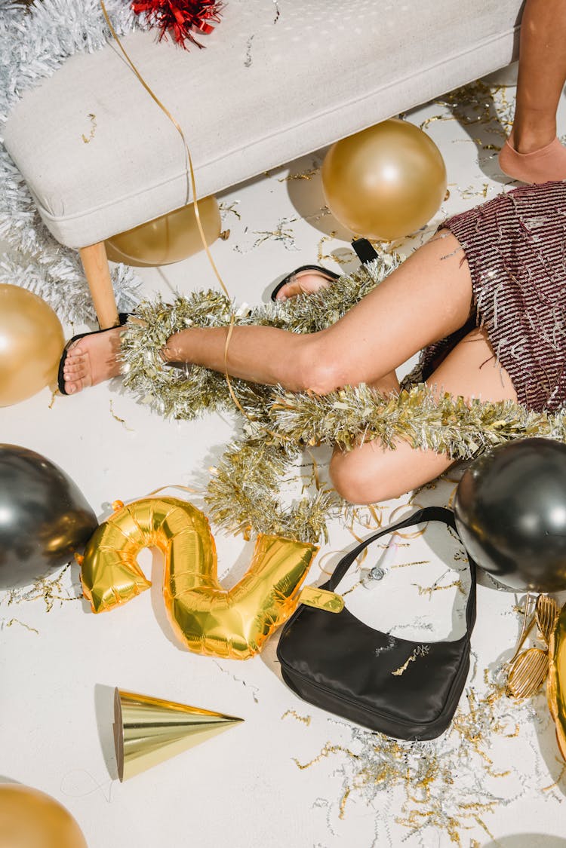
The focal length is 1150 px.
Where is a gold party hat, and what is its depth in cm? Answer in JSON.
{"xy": [158, 730], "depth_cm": 150.6}
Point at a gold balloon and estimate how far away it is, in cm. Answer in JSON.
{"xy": [195, 576], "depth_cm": 158.0}
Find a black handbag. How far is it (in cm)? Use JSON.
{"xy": [377, 660], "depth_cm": 151.8}
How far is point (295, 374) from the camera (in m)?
1.611
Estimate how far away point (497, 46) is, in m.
1.935
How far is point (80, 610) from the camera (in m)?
1.658
